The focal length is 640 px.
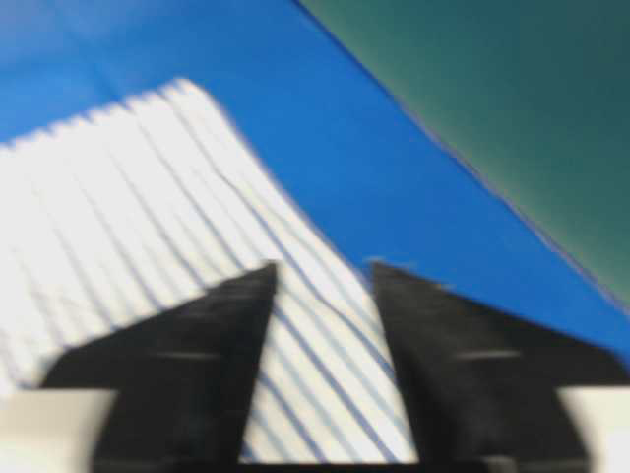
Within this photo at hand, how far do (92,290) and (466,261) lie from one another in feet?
0.731

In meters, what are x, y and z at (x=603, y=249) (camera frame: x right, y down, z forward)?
(0.172, 0.000, 0.374)

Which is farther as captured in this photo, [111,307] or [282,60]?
[282,60]

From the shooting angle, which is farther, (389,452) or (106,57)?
(106,57)

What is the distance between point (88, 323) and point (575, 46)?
1.003 ft

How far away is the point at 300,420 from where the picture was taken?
326mm

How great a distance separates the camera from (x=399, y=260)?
385 millimetres

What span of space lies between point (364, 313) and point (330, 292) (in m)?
0.024

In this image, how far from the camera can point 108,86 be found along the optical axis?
48.1 cm

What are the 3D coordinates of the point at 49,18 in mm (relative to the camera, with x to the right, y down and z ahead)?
(-217, -191, 522)

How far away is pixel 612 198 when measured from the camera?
357 millimetres

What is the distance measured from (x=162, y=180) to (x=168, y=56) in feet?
0.430

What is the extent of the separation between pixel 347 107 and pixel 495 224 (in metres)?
0.142

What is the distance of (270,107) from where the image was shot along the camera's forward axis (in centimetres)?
46.9

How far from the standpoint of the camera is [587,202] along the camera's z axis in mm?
374

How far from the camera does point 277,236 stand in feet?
1.300

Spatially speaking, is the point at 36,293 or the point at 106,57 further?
the point at 106,57

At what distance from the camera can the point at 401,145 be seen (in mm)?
443

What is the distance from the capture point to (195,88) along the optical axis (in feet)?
1.572

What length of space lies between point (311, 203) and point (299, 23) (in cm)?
19.2

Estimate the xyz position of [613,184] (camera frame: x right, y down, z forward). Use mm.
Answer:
(168, -36, 353)
